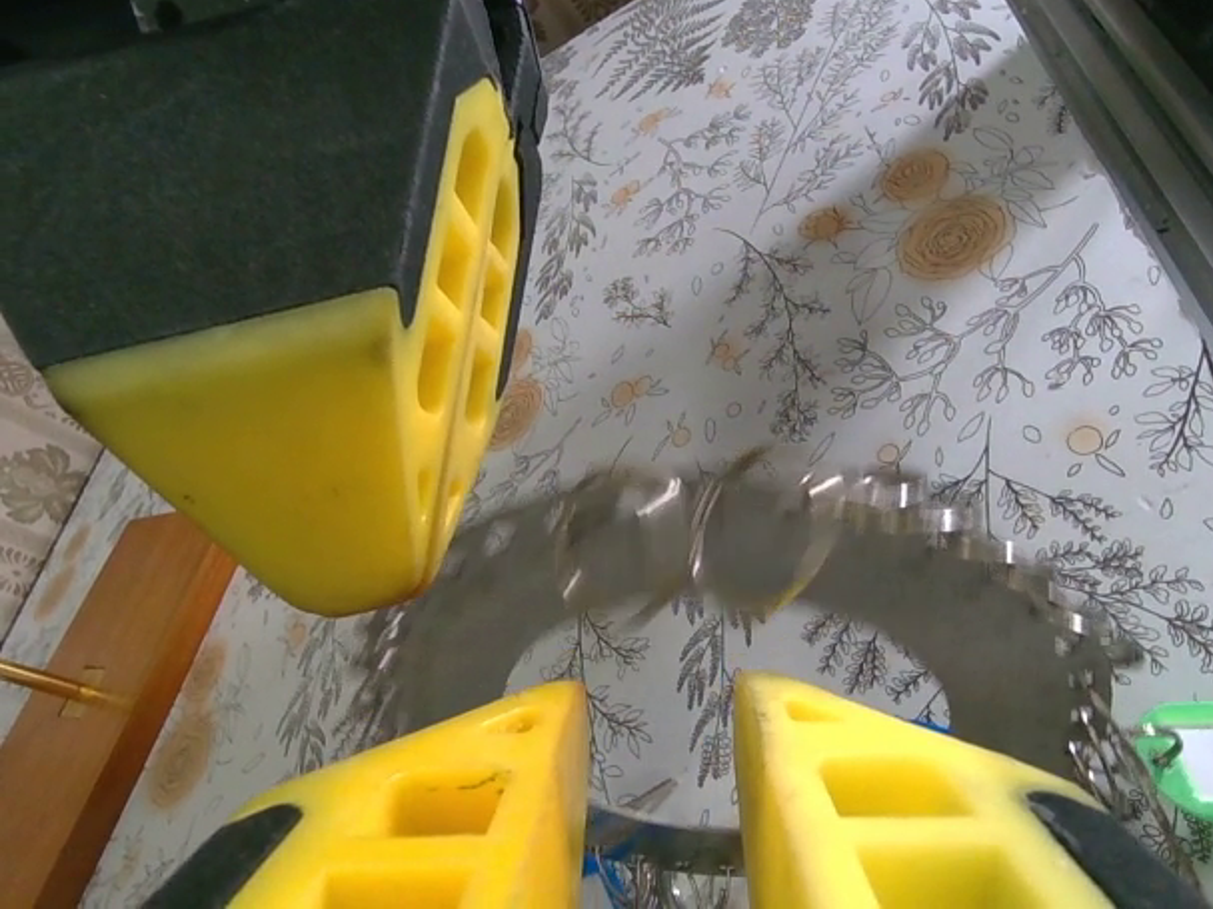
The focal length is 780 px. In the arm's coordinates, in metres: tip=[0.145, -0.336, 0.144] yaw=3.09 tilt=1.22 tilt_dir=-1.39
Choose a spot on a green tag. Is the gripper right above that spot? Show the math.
Green tag: at (1210, 754)
Spot straight below the gripper: (961, 883)
Gap right in the picture ≈ 0.057 m
Gap up in the picture ≈ 0.017 m
Picture right, in the arm's axes = (cos(yaw), sin(yaw)) = (cos(3.09), sin(3.09)) = (-0.999, 0.052)
Picture up, in the arm's axes = (-sin(yaw), cos(yaw)) = (-0.052, -0.999)
Move = gap right · picture right + gap up · picture up = 0.057 · (-0.999, 0.052) + 0.017 · (-0.052, -0.999) = (-0.058, -0.014) m
Target = tip + move = (0.145, -0.336) + (-0.058, -0.014) = (0.087, -0.350) m
Distance to move = √((-0.058)² + (-0.014)²) = 0.060 m
Lined up (within 0.02 m)? 0.060 ≥ 0.02, so no
